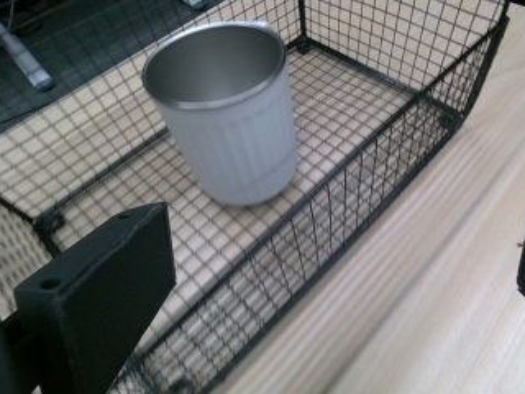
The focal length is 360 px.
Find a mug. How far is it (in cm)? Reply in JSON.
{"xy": [222, 115], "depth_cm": 19.4}
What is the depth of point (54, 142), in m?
0.34
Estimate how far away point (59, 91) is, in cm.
134.0
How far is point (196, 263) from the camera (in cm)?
25.9
